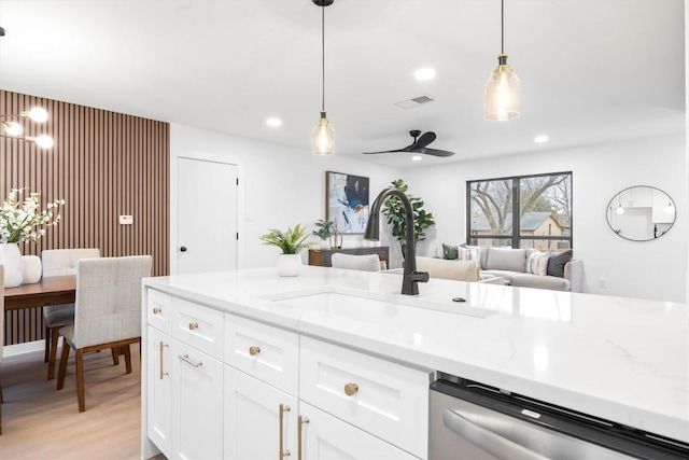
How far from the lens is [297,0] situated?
2.11 m

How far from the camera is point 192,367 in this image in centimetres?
160

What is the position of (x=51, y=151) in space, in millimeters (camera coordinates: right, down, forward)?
(-2867, -768, 3760)

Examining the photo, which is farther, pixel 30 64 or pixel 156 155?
pixel 156 155

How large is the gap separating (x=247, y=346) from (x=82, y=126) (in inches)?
150

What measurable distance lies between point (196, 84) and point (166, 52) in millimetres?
614

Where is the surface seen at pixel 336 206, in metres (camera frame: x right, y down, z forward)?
(-0.14, -0.40, 6.54)

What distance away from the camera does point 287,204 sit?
5.84m

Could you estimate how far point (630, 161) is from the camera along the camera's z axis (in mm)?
5359

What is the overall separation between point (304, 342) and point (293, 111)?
11.2 feet

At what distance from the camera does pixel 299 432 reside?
1.10m

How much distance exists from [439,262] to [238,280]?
1.54m

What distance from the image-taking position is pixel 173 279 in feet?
6.42

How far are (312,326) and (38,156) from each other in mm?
4013

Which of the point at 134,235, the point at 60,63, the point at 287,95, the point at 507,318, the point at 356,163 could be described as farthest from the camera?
the point at 356,163

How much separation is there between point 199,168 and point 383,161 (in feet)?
11.2

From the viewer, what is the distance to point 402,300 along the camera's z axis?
149 cm

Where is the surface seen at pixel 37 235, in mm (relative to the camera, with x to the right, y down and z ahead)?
(-2807, 49, 3514)

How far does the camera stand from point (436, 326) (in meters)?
1.34

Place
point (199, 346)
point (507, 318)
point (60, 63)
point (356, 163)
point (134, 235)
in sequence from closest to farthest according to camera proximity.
point (507, 318)
point (199, 346)
point (60, 63)
point (134, 235)
point (356, 163)

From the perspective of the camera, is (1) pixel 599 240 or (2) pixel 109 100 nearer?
(2) pixel 109 100

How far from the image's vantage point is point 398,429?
86 centimetres
